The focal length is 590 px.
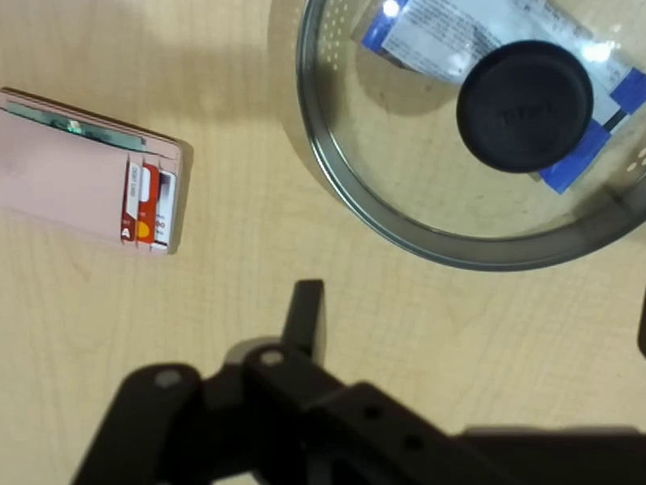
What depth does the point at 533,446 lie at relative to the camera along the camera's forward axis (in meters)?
0.091

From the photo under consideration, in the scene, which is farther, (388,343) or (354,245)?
(388,343)

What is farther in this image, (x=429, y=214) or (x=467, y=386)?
(x=467, y=386)

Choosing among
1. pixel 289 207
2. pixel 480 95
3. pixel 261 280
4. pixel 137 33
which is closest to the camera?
pixel 480 95

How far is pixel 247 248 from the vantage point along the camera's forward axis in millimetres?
373

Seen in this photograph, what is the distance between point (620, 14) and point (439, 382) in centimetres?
25.1

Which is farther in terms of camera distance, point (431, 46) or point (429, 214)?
point (429, 214)

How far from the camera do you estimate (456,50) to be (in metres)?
0.278

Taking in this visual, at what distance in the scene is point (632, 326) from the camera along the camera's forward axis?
354 mm

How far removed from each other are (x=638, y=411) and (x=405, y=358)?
6.45 inches

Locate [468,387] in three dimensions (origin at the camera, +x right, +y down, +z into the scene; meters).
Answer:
(0.100, 0.100, 0.397)

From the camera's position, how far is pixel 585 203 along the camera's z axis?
0.321 m

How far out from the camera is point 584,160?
0.983 feet

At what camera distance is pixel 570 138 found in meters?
0.230

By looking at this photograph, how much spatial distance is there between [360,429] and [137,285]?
0.338m

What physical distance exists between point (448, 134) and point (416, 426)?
252 millimetres

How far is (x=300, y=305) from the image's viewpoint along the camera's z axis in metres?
0.139

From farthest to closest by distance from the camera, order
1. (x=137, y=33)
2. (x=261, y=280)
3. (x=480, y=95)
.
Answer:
(x=261, y=280)
(x=137, y=33)
(x=480, y=95)

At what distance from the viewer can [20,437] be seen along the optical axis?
0.495 m

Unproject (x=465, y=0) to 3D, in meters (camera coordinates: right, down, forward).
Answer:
(0.067, -0.114, 0.272)

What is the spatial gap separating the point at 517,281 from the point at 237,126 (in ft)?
0.631

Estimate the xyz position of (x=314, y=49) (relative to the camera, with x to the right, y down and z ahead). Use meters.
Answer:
(-0.004, -0.101, 0.309)

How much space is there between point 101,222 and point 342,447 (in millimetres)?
312
